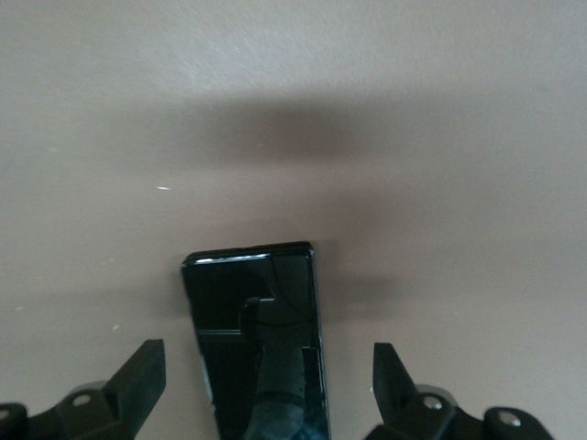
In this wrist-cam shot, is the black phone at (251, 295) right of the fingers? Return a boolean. False
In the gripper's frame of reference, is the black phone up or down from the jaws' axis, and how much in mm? 16 millimeters up
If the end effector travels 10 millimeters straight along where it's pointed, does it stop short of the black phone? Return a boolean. True
